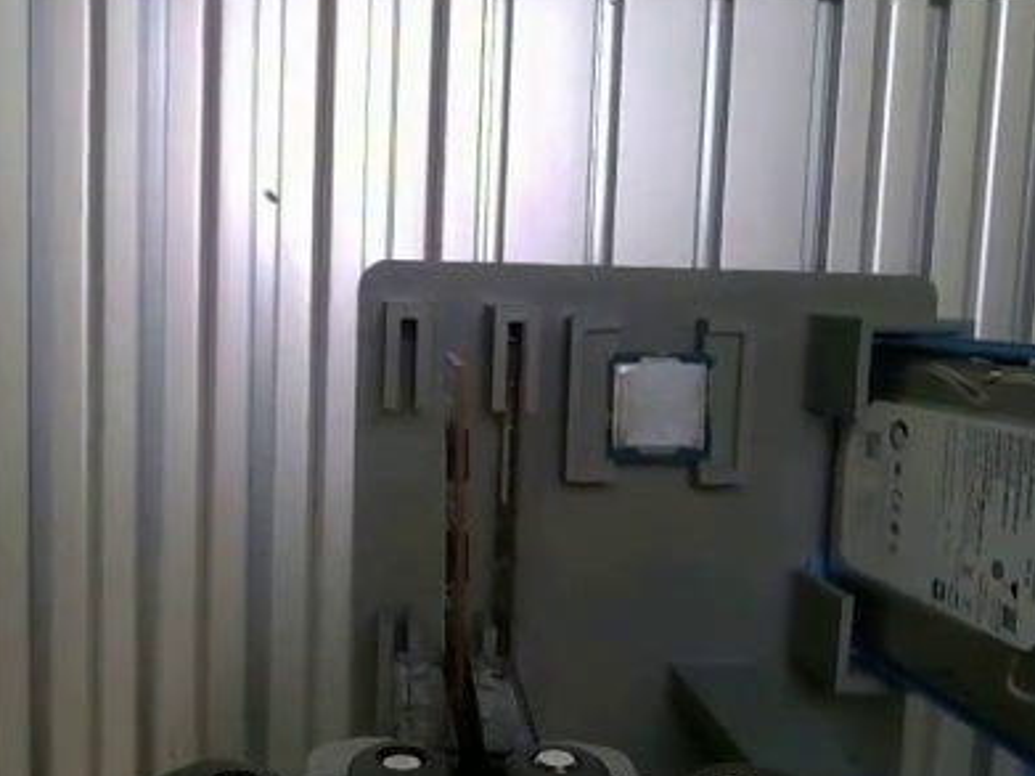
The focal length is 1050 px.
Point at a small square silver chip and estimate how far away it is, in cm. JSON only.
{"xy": [660, 406], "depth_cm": 35.8}
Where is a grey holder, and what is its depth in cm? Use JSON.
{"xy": [588, 599], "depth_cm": 37.6}
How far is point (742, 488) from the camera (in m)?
0.373
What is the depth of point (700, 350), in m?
0.360
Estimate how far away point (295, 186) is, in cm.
36.8
